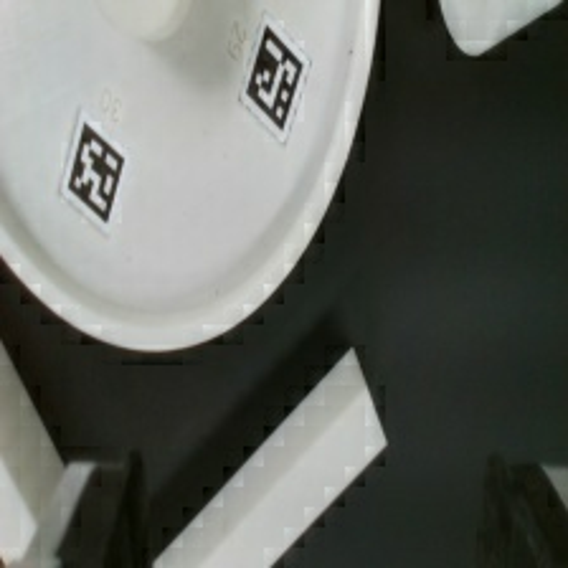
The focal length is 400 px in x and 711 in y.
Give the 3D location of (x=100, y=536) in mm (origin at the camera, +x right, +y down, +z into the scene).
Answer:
(-31, 24, 67)

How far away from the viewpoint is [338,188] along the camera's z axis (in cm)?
20.5

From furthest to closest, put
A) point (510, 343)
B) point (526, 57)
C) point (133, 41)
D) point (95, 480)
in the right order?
point (510, 343)
point (526, 57)
point (133, 41)
point (95, 480)

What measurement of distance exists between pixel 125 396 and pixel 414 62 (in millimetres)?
177

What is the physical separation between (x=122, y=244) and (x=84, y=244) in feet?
0.058

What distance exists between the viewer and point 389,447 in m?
0.230

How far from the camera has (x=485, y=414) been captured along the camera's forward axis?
232mm

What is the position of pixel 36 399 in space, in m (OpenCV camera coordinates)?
(-0.130, 0.035, 0.209)

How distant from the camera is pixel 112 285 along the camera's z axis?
19.8cm

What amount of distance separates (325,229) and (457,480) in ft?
0.387

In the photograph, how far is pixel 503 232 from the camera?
21.6 centimetres

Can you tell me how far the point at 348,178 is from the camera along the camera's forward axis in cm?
20.5

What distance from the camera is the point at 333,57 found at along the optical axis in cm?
19.0

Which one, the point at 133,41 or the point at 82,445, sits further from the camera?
the point at 82,445

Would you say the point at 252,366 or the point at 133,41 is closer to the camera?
the point at 133,41

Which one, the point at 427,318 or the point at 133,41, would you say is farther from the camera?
the point at 427,318

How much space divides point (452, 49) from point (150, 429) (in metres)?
0.191

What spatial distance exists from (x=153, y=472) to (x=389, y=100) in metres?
0.167

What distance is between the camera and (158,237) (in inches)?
7.74

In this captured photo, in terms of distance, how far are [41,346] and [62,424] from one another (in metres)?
0.026

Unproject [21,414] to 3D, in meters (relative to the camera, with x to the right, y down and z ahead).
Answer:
(-0.133, 0.038, 0.201)

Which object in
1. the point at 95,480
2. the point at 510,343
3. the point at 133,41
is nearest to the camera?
the point at 95,480

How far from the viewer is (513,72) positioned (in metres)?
0.204
